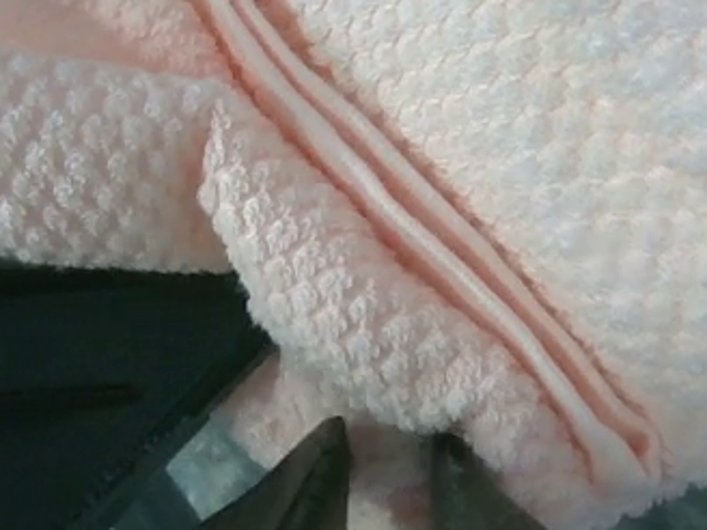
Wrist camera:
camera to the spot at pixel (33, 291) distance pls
About 15.6cm.
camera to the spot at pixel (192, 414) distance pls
About 15.3cm.
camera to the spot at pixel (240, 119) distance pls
About 13.4cm.
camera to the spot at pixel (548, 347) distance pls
About 11.7cm.
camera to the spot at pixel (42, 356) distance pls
About 15.5cm.
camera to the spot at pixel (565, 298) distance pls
About 11.3cm.
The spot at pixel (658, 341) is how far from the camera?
About 10.3cm.
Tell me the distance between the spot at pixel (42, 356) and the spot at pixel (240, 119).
About 5.8cm.
